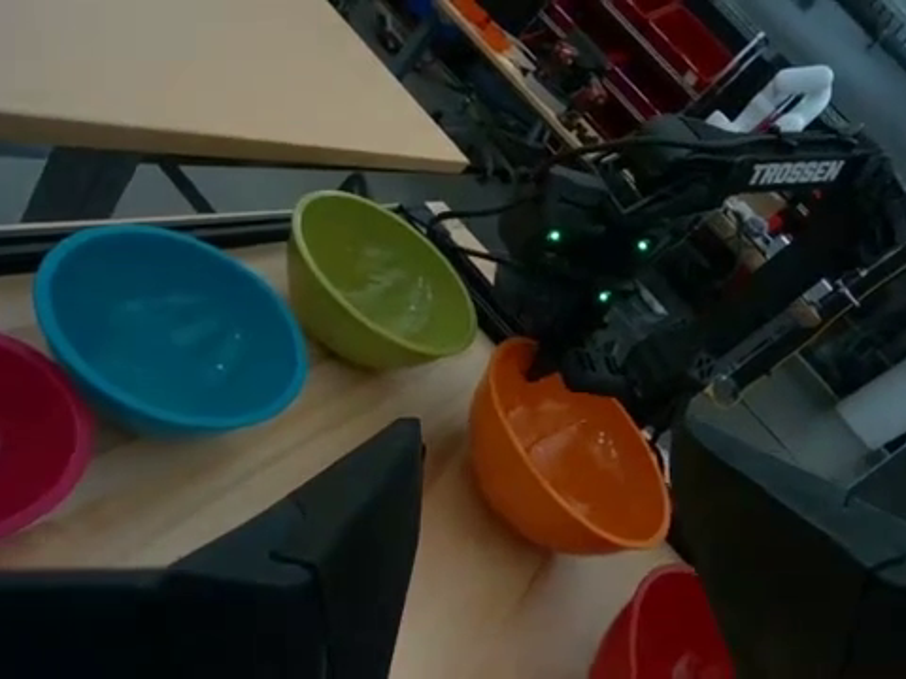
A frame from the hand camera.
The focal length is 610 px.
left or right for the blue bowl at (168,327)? left
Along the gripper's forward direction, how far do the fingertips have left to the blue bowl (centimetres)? approximately 28.8 centimetres
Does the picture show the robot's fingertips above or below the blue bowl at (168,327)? below
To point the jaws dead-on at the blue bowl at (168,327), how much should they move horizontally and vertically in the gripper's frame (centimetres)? left: 23.4 centimetres, down: 7.2 centimetres
